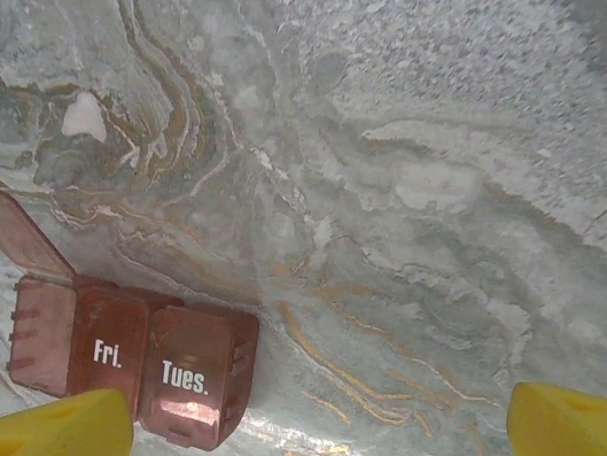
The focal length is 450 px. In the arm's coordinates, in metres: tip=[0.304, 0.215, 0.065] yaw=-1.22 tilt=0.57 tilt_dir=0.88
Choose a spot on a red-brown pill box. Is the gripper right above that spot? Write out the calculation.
Red-brown pill box: at (87, 334)
Where the gripper would land: (367, 358)
Error right in the picture: about -0.086 m
Error up in the picture: about 0.008 m
Picture right, in the arm's axes = (cos(yaw), sin(yaw)) = (cos(-1.22), sin(-1.22)) = (0.344, -0.939)
Picture up, in the arm's axes = (-sin(yaw), cos(yaw)) = (0.939, 0.344)
Move = error right * picture right + error up * picture up = -0.086 * (0.344, -0.939) + 0.008 * (0.939, 0.344) = (-0.022, 0.084) m
Target = tip + move = (0.304, 0.215) + (-0.022, 0.084) = (0.282, 0.299) m
Length of the move = sqrt((-0.022)^2 + 0.084^2) = 0.087 m
Lined up (within 0.02 m)? 0.087 >= 0.02, so no
